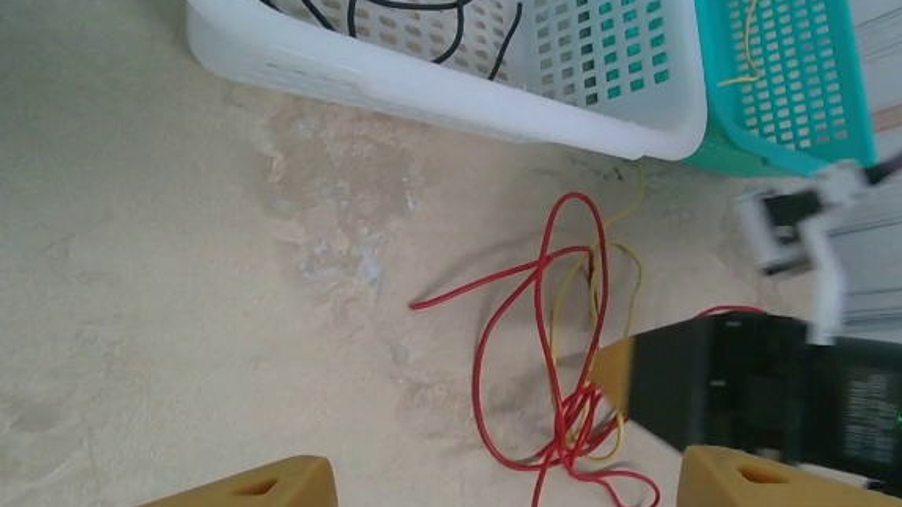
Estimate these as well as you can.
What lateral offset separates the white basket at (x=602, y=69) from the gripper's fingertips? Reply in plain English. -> Centering the tool tip on the white basket at (x=602, y=69) calls for a sideways translation of 5.8 centimetres to the right.
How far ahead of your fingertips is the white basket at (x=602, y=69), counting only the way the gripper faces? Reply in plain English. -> The approach-axis offset between the TCP and the white basket at (x=602, y=69) is 29.2 centimetres.
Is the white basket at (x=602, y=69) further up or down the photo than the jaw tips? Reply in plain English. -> The white basket at (x=602, y=69) is further up in the photo.
